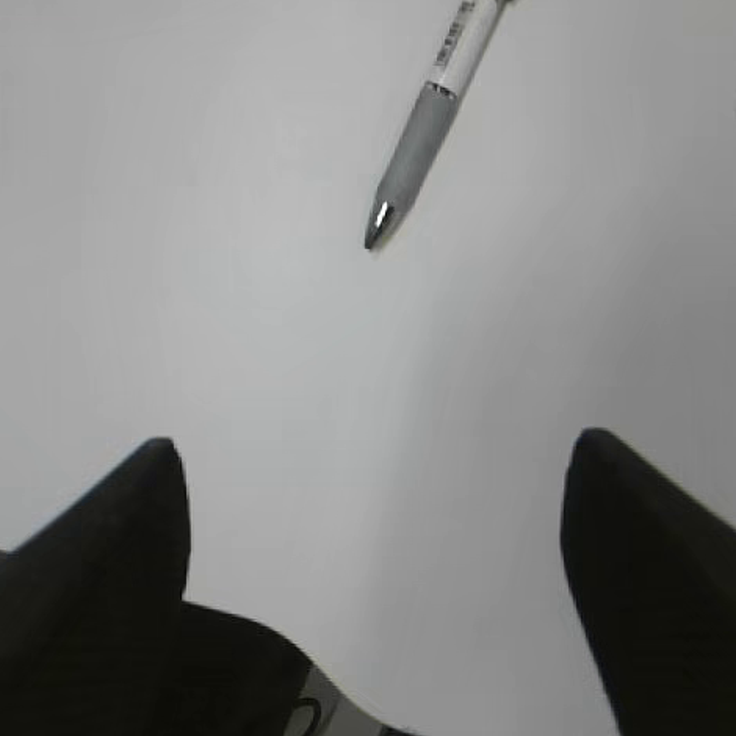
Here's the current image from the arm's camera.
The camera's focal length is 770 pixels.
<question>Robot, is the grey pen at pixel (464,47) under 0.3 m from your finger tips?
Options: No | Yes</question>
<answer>Yes</answer>
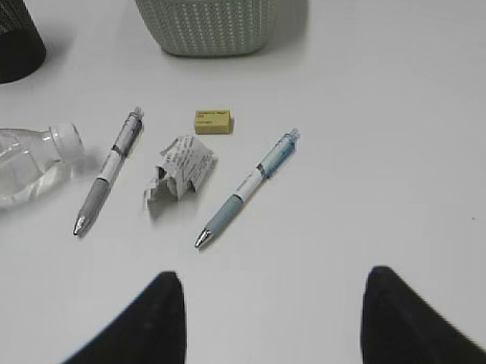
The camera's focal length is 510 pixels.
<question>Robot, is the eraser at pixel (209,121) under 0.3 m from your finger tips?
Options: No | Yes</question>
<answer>No</answer>
